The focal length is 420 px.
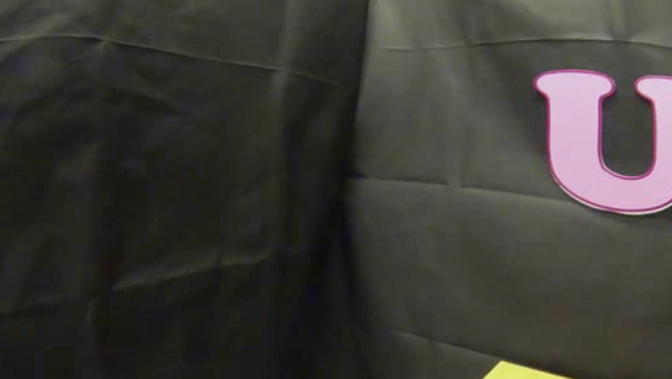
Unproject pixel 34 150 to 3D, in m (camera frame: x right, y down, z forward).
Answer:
(-0.355, -0.084, 0.394)

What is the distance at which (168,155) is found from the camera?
0.551m

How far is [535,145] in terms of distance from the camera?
70.5 centimetres

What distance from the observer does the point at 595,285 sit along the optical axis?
592mm

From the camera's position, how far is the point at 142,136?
0.519m

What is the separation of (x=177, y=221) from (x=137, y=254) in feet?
0.266

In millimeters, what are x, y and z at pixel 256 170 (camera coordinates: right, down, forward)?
(-133, -41, 685)

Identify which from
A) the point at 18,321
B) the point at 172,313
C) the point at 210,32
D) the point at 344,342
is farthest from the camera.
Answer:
the point at 344,342

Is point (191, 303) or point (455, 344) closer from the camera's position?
point (191, 303)

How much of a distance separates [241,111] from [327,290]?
443 mm

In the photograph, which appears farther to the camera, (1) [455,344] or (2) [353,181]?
(2) [353,181]

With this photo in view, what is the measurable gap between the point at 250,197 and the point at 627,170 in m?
0.647

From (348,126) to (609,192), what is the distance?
1.821ft

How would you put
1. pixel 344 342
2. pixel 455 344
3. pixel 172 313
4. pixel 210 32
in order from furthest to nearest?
pixel 344 342, pixel 455 344, pixel 210 32, pixel 172 313

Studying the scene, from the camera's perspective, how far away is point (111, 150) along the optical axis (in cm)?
48.1

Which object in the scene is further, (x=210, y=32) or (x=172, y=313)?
(x=210, y=32)

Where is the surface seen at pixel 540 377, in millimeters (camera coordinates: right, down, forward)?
(338, 328, 537)

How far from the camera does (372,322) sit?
0.854m

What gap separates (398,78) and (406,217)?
0.366 meters

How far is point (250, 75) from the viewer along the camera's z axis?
68.1cm

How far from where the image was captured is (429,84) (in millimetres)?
856

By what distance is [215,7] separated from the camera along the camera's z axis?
2.018 feet

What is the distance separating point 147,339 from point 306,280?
13.95 inches
